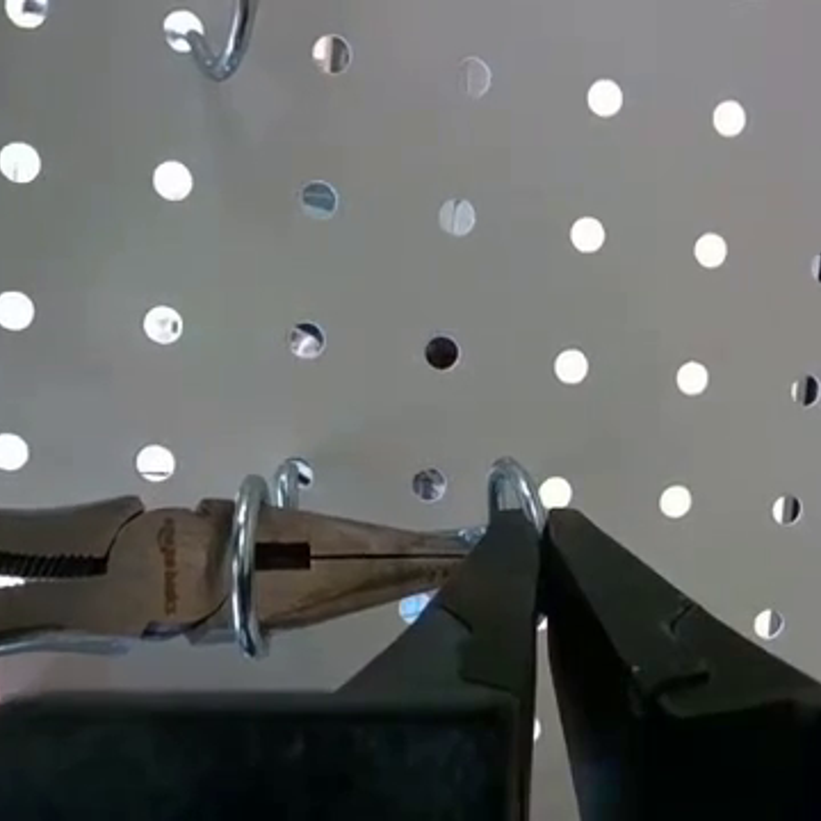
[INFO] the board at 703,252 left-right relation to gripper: Right
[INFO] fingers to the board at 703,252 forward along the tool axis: 0.10 m
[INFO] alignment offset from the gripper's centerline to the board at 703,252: Right 0.05 m, up 0.03 m
